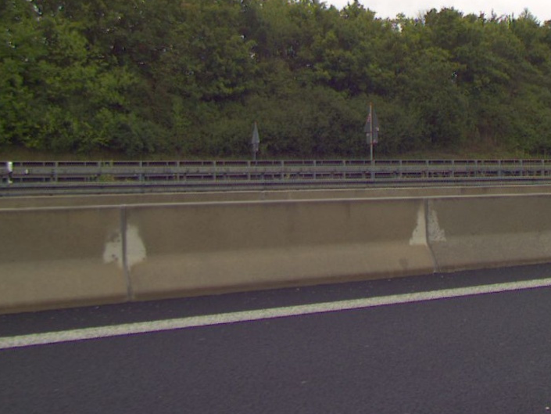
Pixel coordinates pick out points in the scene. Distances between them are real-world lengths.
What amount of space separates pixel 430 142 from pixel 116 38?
76.9 feet

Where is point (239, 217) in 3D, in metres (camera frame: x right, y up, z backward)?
(-0.35, -0.09, -7.73)

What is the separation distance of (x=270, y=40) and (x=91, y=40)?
510 inches

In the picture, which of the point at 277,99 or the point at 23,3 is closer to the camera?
the point at 23,3

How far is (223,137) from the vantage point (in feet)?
154

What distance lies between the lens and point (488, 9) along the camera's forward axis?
6919cm

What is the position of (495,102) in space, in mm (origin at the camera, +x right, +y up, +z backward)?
(17368, 7877, -59229)

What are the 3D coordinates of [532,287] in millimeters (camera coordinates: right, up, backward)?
(2545, -760, -7553)

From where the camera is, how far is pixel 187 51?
50519 millimetres

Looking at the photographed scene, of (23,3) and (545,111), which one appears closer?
(23,3)

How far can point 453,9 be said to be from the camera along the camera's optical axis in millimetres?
60535

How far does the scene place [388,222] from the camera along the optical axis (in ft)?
28.1

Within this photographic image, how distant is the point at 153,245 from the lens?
7274 mm

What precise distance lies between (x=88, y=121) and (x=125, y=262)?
123 ft

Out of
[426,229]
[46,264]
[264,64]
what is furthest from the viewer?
[264,64]

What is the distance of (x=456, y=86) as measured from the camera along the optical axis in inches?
2375

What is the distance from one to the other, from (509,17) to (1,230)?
6951 centimetres

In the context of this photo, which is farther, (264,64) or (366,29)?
(366,29)

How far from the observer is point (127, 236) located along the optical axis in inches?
281

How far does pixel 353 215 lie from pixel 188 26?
47.3 meters

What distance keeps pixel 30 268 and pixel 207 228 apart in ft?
5.46

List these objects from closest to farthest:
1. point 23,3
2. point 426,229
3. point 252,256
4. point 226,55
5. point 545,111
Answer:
point 252,256 → point 426,229 → point 23,3 → point 226,55 → point 545,111

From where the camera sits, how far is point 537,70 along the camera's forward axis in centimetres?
6438
